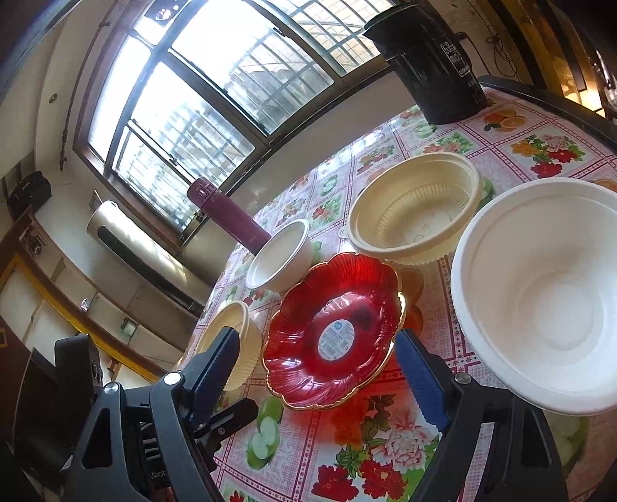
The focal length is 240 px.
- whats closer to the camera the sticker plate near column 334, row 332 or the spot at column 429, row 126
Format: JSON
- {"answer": "sticker plate near column 334, row 332"}
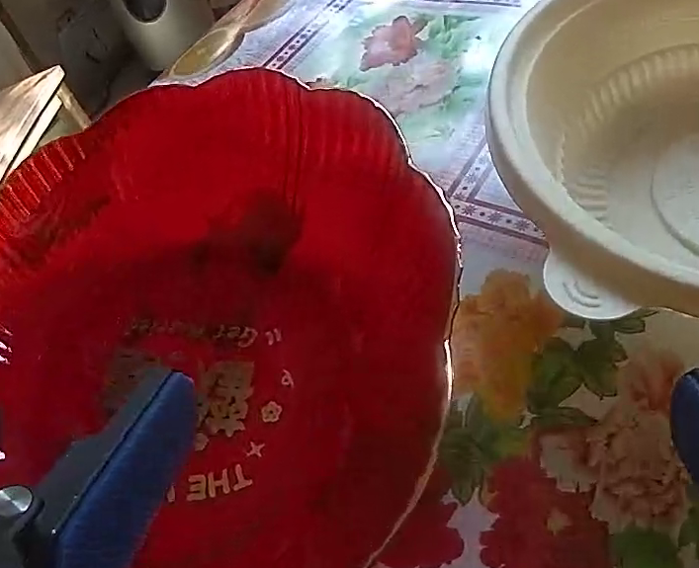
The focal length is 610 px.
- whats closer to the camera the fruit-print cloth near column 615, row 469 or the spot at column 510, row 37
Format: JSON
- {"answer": "fruit-print cloth near column 615, row 469"}
